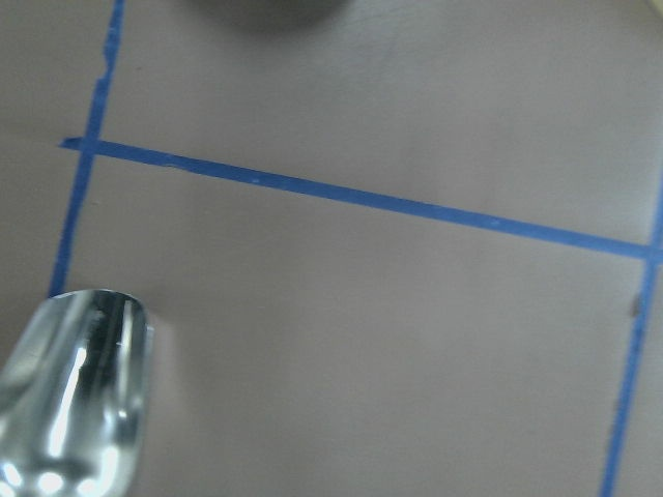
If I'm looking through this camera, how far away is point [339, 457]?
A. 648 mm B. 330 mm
B. 330 mm
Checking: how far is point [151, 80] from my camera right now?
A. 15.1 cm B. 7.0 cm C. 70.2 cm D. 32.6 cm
D. 32.6 cm
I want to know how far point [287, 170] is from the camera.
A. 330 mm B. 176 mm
A. 330 mm
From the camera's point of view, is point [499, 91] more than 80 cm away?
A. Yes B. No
B. No
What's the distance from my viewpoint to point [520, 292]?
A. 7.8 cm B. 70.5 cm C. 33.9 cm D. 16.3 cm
C. 33.9 cm
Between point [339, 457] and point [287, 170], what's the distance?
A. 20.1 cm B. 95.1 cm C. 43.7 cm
A. 20.1 cm
